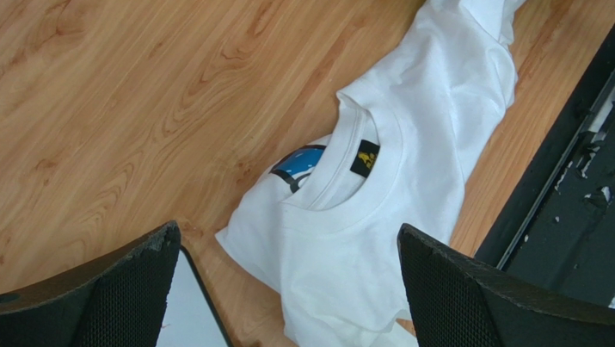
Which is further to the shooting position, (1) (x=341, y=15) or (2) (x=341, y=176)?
(1) (x=341, y=15)

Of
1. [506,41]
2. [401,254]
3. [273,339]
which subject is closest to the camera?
[401,254]

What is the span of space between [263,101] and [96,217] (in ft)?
0.760

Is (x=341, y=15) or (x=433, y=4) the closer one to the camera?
(x=433, y=4)

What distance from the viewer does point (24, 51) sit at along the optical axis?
0.425 meters

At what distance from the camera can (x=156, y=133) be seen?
0.423 metres

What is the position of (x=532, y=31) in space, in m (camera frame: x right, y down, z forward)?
(0.280, -0.176, 0.477)

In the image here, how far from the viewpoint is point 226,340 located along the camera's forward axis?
37.0 centimetres

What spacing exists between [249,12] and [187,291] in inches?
12.98

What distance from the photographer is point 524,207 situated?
0.447 meters

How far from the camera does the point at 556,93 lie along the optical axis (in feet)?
1.534

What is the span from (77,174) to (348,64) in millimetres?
341

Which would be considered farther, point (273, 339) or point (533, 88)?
point (533, 88)

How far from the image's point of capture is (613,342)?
51 mm

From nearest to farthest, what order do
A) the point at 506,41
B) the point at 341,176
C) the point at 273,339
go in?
the point at 341,176
the point at 273,339
the point at 506,41

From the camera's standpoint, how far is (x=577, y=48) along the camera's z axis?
47.8 centimetres

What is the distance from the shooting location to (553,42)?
0.477m

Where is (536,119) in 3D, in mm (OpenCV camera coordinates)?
(276, -65, 461)

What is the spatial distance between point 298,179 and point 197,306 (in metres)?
0.165

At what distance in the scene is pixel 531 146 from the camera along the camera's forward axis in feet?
1.496

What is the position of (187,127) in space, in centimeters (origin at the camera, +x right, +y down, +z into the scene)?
(-14.0, -5.3, 42.7)

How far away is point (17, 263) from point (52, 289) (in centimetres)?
41.8

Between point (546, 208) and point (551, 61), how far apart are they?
18.3cm
